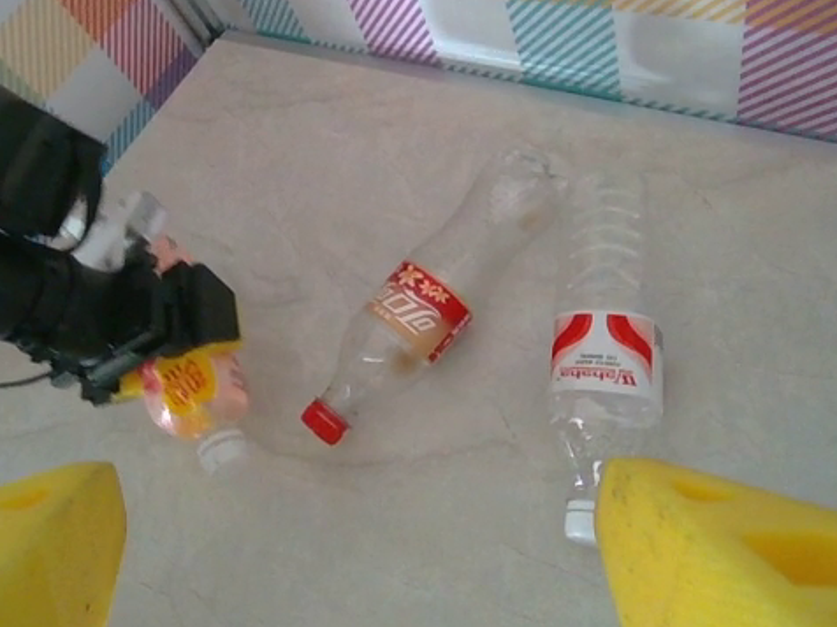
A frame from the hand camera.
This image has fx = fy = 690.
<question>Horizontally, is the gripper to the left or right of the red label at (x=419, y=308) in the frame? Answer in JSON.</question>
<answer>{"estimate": "left"}</answer>
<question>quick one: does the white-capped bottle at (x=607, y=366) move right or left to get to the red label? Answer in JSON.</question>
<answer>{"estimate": "left"}</answer>
